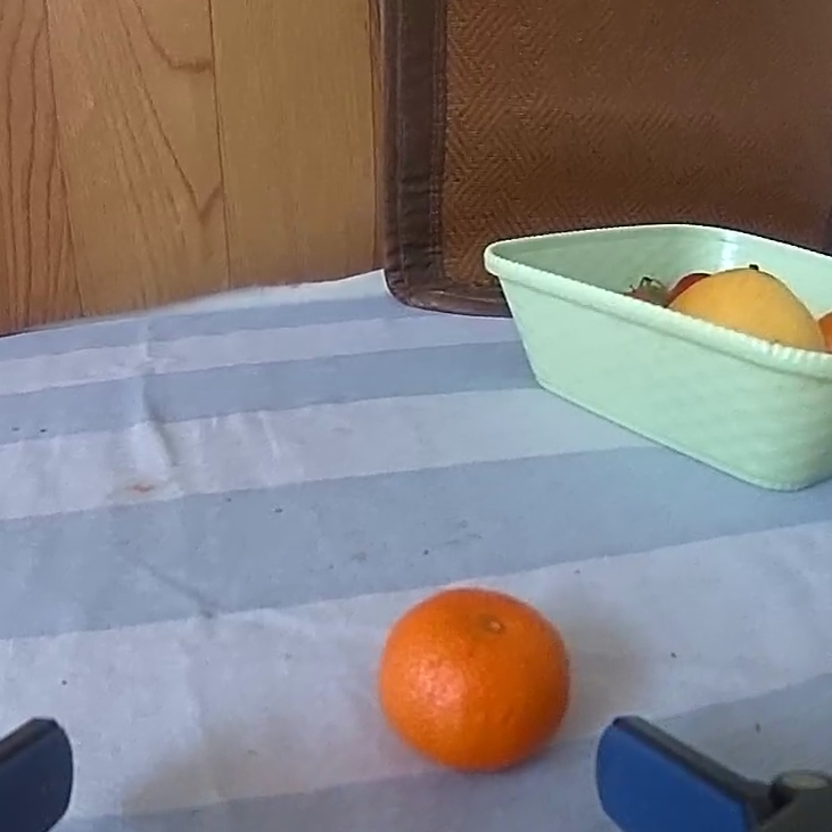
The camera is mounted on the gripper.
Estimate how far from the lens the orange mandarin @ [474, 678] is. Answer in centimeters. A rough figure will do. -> The orange mandarin @ [474, 678] sits about 15 cm away.
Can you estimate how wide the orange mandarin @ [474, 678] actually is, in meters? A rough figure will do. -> Probably around 0.04 m.
